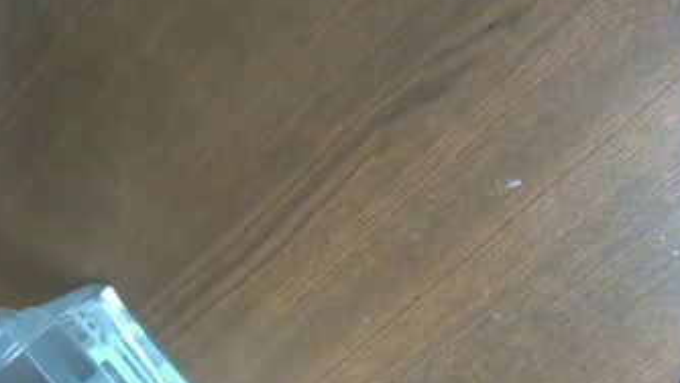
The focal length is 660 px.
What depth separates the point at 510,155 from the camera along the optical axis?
34.9cm

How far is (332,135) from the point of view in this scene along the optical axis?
1.193 ft

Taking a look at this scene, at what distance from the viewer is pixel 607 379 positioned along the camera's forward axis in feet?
1.174

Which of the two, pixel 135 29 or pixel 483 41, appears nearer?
pixel 483 41

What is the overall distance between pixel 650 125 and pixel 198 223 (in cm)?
24.8

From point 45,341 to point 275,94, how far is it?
0.571 feet

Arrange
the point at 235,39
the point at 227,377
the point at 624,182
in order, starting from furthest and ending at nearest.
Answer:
the point at 227,377 → the point at 235,39 → the point at 624,182

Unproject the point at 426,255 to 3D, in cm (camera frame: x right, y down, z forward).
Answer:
(4.7, 3.5, 36.5)

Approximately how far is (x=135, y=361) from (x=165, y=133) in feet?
0.429

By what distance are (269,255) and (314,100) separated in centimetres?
9.2

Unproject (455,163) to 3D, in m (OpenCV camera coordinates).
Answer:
(0.060, -0.015, 0.354)

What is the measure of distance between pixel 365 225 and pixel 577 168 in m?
0.114

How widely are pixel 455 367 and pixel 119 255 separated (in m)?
0.209

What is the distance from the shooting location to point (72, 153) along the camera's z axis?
0.393 m

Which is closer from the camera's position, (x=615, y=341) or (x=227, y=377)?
(x=615, y=341)

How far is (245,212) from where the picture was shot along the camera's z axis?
37.9cm

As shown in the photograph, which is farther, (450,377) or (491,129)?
(450,377)

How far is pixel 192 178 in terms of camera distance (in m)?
0.382

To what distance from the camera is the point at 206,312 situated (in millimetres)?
393

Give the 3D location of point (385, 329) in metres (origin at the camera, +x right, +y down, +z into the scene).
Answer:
(0.025, 0.077, 0.375)

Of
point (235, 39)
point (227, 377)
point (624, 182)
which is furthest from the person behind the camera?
point (227, 377)

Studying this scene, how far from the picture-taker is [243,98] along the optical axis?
36.9cm

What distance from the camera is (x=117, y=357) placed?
35.2 centimetres
